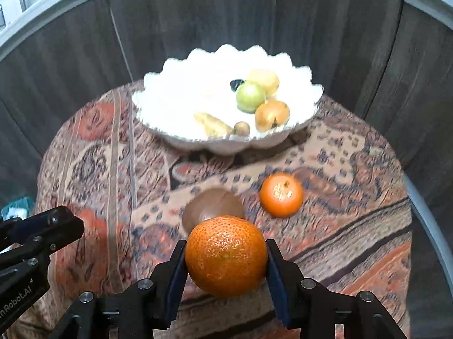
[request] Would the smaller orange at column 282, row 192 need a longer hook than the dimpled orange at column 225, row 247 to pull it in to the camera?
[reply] Yes.
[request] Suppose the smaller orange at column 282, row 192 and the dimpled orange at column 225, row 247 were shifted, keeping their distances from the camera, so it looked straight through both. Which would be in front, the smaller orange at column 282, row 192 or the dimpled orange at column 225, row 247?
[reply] The dimpled orange.
